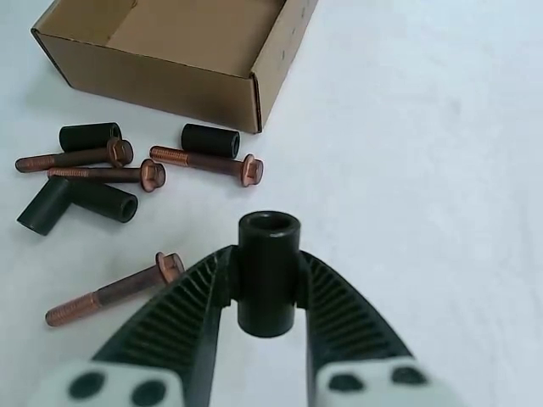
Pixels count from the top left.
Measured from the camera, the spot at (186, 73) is 22cm away.
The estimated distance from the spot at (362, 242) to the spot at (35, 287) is 19cm.
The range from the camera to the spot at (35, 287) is 22cm.
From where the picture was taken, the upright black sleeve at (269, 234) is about 13cm away.
